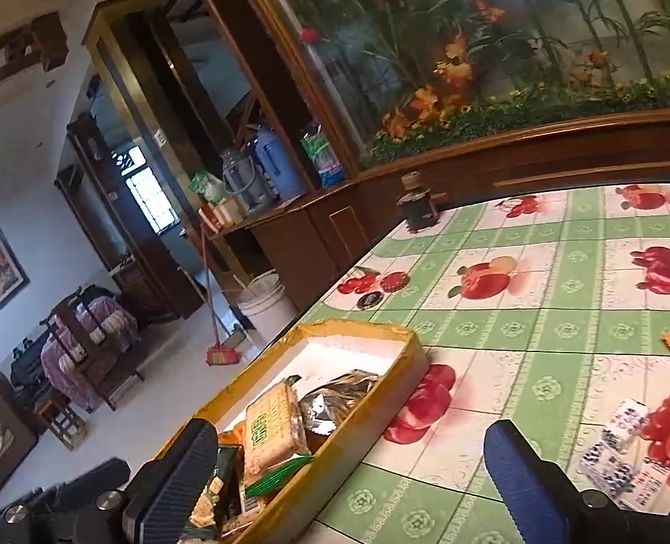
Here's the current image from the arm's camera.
- Estimate how far from the lens point (118, 94) is.
- around 1.96 m
- Estimate how far from the lens point (441, 457) is.
- around 0.23 m
- Estimate how far from the lens point (464, 91) is.
- around 1.12 m
- Estimate how far from the lens point (75, 79) is.
- around 2.34 m
- Estimate how far from the lens point (86, 233) is.
- around 4.03 m
- Estimate how far from the lens point (628, 476) is.
- around 0.13 m
- Let me check the distance from point (86, 233) to point (628, 476).
- around 5.20 m
- Estimate how far from the lens point (145, 390) is.
- around 2.60 m
